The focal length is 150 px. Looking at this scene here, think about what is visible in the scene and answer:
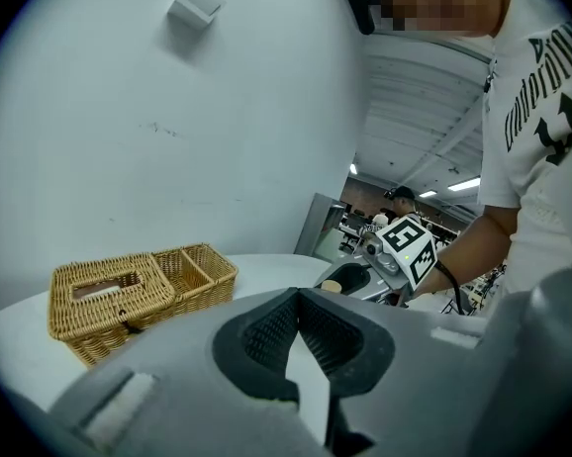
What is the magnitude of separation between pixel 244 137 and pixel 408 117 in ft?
8.499

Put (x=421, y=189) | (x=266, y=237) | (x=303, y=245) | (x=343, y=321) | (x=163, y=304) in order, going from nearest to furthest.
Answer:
(x=343, y=321) → (x=163, y=304) → (x=266, y=237) → (x=303, y=245) → (x=421, y=189)

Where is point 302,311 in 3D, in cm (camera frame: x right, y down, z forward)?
(1.1, 6.0, 10.1)

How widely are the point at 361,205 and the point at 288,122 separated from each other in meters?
5.132

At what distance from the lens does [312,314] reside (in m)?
0.090

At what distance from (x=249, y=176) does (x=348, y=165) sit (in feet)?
5.125

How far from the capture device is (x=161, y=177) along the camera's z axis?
0.263 meters

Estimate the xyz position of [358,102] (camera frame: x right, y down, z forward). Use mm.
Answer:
(701, -1222, 1071)

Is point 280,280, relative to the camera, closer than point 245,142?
No

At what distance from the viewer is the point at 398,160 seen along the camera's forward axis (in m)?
2.998

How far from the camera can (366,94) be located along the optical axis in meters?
1.193

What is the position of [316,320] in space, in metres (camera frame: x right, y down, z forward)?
(0.018, 0.058, 0.085)

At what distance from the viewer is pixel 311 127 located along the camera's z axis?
2.122 feet

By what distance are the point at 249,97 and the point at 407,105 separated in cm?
233.5

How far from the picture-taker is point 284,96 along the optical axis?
16.59 inches

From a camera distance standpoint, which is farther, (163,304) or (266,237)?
(266,237)

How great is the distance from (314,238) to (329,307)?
1043 millimetres

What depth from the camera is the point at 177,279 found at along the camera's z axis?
307 millimetres

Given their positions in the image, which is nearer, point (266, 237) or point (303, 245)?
point (266, 237)

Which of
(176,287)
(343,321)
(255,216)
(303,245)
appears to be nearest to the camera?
(343,321)

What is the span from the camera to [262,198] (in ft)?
1.943

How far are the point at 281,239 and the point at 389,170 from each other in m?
4.747

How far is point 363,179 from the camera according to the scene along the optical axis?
14.862ft
